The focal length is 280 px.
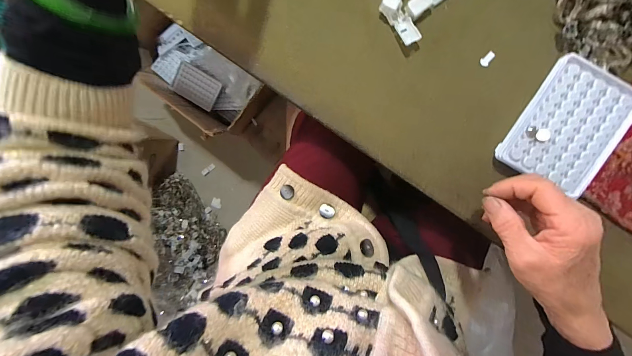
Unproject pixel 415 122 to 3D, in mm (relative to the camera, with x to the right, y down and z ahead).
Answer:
(118, -66, 335)

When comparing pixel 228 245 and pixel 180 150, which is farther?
pixel 180 150

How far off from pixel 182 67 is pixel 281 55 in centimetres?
64.0

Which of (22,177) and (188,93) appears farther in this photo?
(188,93)

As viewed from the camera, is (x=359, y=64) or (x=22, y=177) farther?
(x=359, y=64)

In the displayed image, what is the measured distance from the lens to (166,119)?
1.06m

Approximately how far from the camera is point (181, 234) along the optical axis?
3.077 ft

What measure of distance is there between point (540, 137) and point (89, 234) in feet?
1.37

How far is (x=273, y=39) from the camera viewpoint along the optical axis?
1.081 feet

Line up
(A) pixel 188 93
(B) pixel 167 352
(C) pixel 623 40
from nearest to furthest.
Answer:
1. (B) pixel 167 352
2. (C) pixel 623 40
3. (A) pixel 188 93

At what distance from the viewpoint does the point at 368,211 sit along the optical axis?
1.670ft

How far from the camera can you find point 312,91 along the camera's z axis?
13.14 inches

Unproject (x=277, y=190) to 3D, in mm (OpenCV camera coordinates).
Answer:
(-55, 18, 407)

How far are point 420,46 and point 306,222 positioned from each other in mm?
262

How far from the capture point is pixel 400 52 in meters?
0.33

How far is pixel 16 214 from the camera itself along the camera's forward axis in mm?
183

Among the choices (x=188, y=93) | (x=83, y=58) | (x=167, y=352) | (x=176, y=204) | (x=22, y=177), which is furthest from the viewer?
(x=176, y=204)

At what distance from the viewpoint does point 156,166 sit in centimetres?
100.1

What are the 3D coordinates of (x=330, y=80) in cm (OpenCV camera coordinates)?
(1.8, -11.6, 33.4)

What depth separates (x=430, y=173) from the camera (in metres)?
0.34

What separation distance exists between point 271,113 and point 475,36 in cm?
58.6

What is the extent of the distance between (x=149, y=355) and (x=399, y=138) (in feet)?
0.99

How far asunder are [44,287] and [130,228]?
0.06m
